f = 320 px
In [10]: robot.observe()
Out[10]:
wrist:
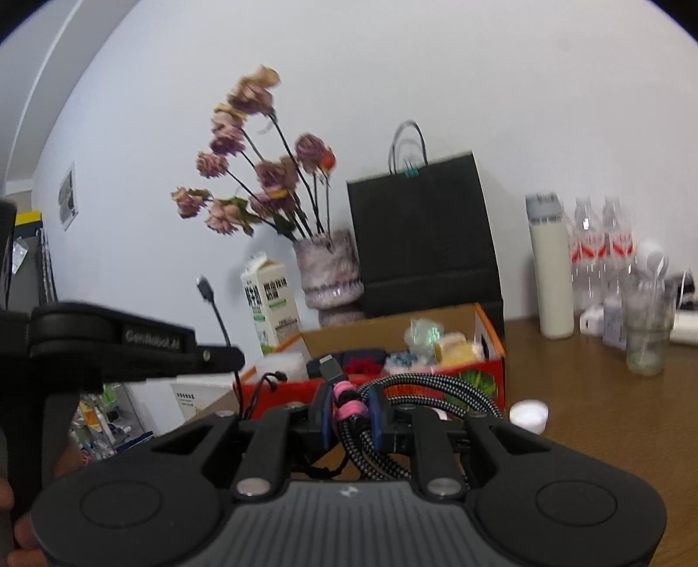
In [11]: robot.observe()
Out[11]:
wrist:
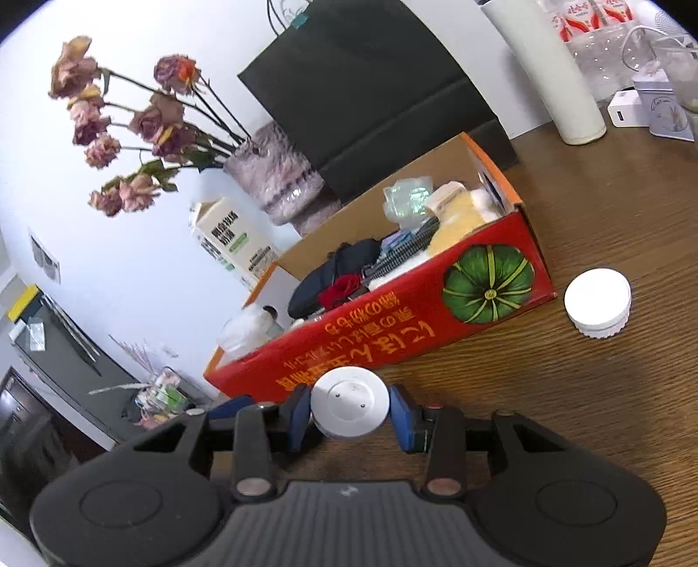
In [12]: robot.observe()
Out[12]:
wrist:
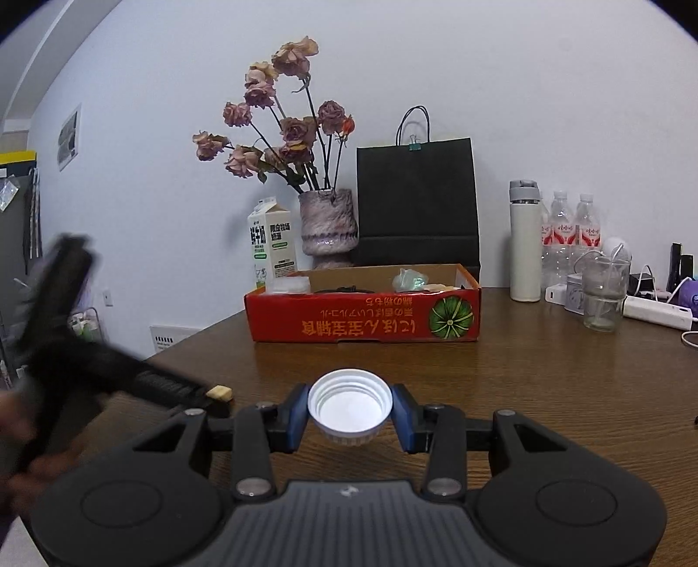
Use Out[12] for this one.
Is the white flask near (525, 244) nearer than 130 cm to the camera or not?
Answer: yes
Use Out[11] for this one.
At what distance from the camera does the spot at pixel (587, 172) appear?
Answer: That's 22.4 cm.
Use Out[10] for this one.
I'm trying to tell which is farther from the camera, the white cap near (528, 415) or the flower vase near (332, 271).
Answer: That's the flower vase.
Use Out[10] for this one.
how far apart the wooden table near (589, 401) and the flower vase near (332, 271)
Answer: About 48.9 cm.
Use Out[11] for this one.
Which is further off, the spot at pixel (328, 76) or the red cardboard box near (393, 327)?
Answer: That would be the spot at pixel (328, 76).
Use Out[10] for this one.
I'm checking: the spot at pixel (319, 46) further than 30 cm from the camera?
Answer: yes
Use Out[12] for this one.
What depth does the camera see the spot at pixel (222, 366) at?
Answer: Somewhere near 38.8 cm.
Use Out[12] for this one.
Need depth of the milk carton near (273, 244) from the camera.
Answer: Looks like 65.3 cm.
